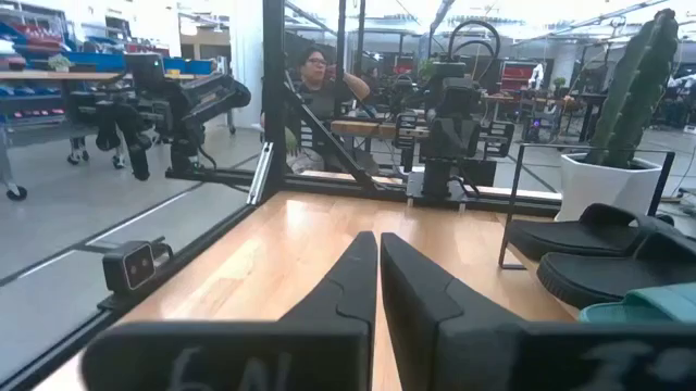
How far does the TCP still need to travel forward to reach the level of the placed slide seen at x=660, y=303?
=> 129 millimetres
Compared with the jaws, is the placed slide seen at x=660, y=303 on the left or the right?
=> Right
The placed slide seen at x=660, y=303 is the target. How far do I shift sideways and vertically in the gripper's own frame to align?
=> Right: 231 millimetres / down: 120 millimetres
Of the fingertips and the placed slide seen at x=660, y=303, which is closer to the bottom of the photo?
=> The placed slide seen at x=660, y=303
